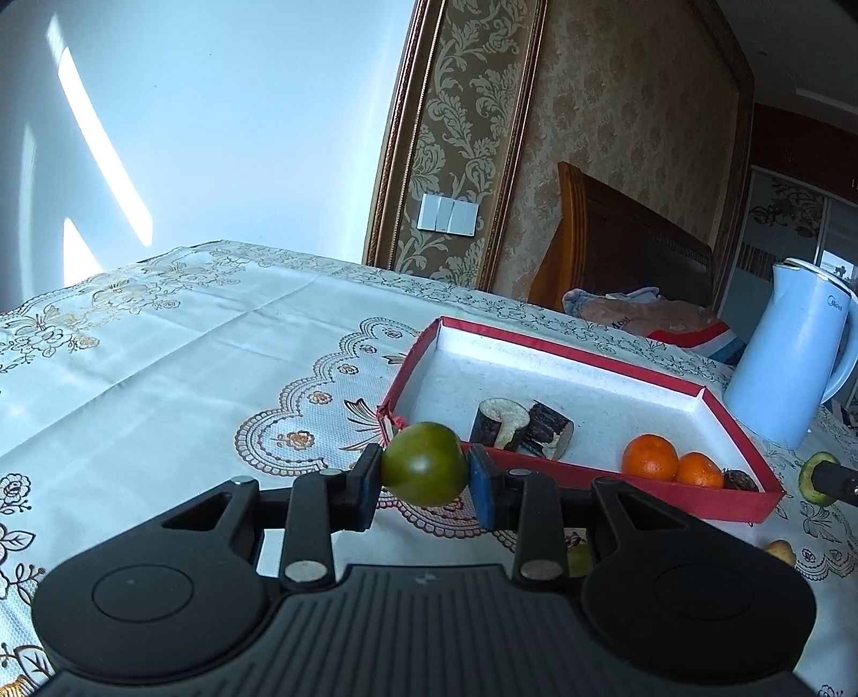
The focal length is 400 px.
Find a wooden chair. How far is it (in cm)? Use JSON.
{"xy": [617, 242], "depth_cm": 135.4}
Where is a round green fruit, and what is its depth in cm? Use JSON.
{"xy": [424, 462], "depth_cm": 13.4}
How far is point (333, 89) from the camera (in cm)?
73.3
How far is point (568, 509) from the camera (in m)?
0.089
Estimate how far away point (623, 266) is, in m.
1.414
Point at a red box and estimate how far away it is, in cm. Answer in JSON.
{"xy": [537, 341], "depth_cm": 39.3}
